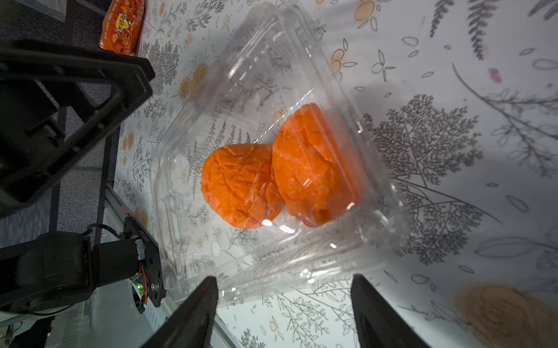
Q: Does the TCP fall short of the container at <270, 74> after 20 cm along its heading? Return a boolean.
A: false
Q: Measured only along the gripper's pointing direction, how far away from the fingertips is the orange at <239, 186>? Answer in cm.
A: 4.8 cm
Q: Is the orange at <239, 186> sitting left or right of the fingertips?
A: left
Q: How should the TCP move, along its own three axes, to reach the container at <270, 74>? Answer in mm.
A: left 12 mm, up 85 mm and forward 145 mm
